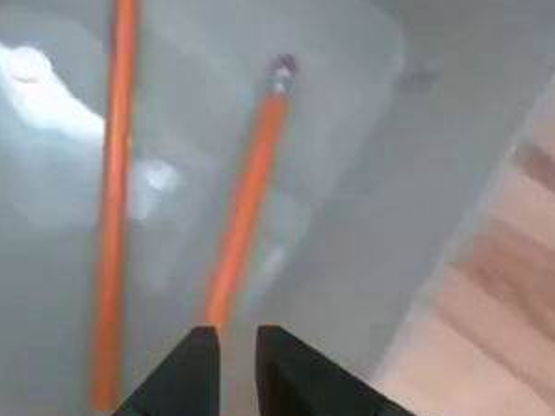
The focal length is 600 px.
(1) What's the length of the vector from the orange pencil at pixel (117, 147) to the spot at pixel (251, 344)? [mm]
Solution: 79 mm.
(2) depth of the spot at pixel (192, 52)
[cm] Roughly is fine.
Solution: 20 cm.
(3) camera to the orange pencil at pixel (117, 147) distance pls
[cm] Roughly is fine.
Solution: 19 cm.
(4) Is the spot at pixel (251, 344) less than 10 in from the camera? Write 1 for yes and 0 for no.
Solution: 1
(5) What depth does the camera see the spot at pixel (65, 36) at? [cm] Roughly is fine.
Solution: 19 cm.
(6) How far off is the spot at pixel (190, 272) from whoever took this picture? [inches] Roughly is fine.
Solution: 8 in.
